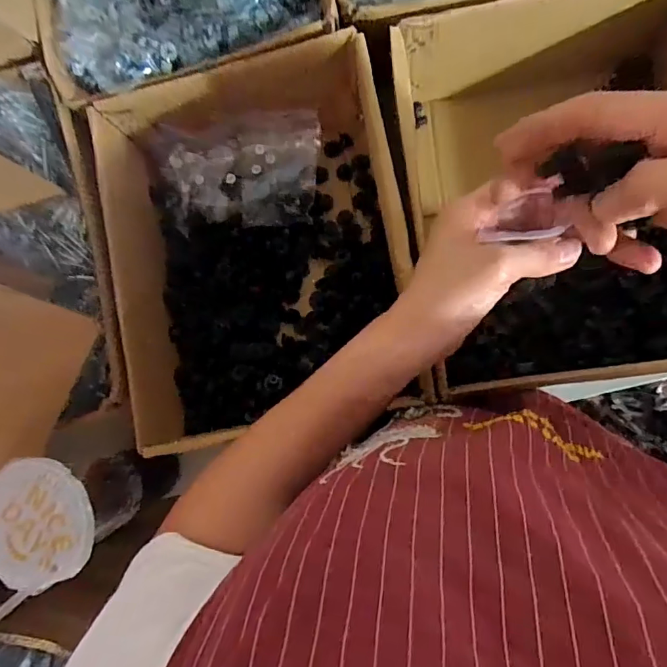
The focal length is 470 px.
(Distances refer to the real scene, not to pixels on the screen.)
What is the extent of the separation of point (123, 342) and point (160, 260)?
120 millimetres

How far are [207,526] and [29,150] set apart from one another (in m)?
0.381

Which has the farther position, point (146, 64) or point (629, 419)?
point (629, 419)

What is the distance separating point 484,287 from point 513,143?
76 millimetres

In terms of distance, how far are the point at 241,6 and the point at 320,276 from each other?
25.5cm

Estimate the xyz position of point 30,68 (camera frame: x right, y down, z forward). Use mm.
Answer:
(-272, -238, 421)

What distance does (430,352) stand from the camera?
280mm

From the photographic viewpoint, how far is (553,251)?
0.936 feet

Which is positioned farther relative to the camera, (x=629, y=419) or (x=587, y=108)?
(x=629, y=419)

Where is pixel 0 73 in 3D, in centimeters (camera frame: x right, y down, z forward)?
(-30.2, -23.6, 42.5)

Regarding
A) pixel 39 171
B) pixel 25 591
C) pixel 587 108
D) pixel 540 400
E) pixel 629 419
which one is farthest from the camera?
pixel 629 419

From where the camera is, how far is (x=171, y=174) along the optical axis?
0.493 m

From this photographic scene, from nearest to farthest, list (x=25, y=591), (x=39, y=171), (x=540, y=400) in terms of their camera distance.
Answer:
(x=25, y=591) → (x=540, y=400) → (x=39, y=171)

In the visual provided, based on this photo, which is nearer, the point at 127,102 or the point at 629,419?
the point at 127,102

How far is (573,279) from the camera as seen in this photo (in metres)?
0.431

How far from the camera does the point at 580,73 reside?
464 mm

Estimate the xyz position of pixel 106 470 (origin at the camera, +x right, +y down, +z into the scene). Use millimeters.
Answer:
(-203, 123, 421)

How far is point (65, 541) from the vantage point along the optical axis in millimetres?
336

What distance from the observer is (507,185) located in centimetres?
25.4

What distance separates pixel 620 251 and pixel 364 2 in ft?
0.997

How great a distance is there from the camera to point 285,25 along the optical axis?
437 mm

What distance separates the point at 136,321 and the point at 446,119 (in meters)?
0.371

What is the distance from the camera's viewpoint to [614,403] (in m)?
0.854
